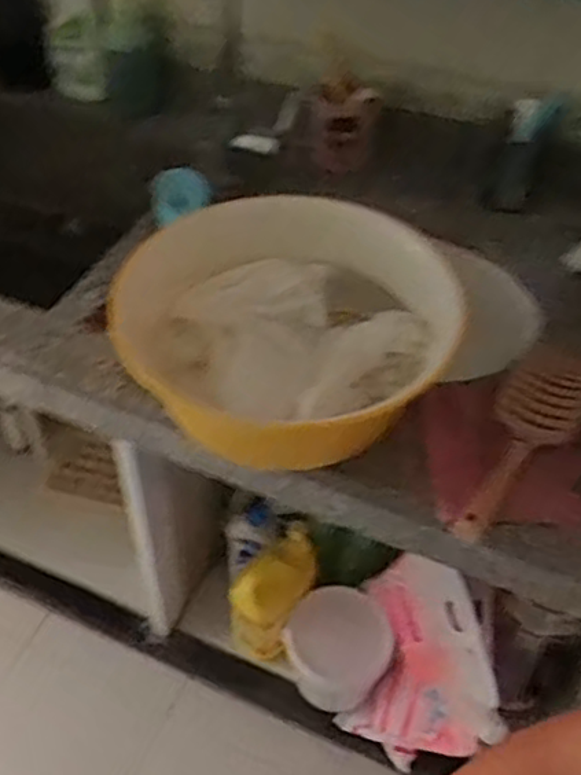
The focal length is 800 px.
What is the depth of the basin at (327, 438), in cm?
77.2
